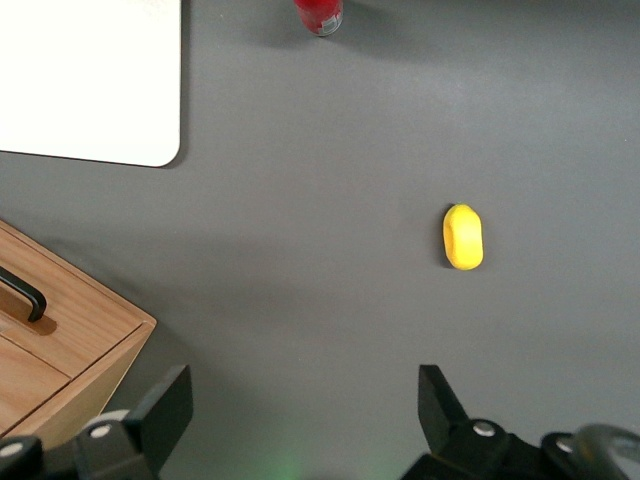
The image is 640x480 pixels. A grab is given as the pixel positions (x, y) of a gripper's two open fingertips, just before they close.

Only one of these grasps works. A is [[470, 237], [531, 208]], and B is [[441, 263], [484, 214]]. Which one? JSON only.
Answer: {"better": "B", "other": "finger_hits_object"}

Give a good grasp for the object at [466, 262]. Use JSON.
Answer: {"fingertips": [[437, 237], [483, 233]]}

